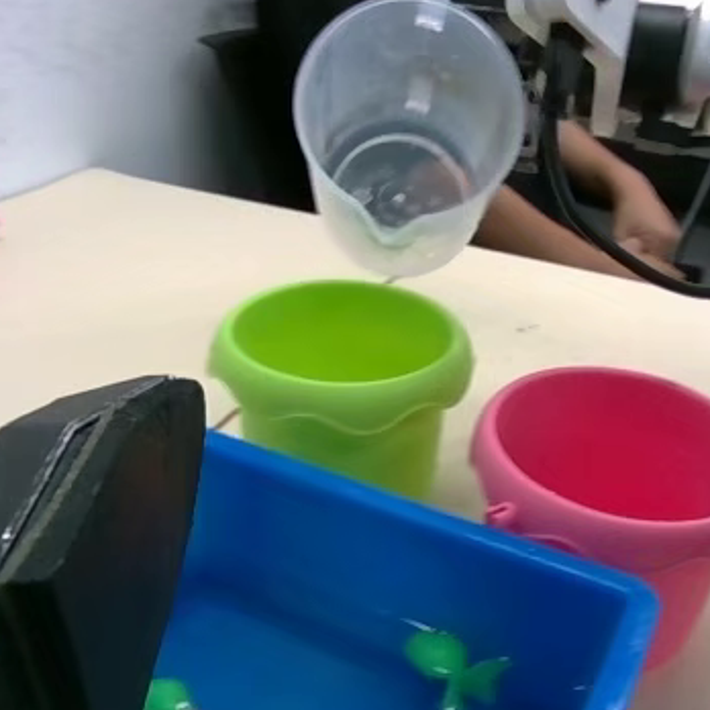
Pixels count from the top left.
Of the cup at 411,105 and the green fish at 437,651, which is a longer way from the camera? Answer in a sentence. The cup is further away.
0.2 m of clearance, enough for the cup at 411,105? True or false? true
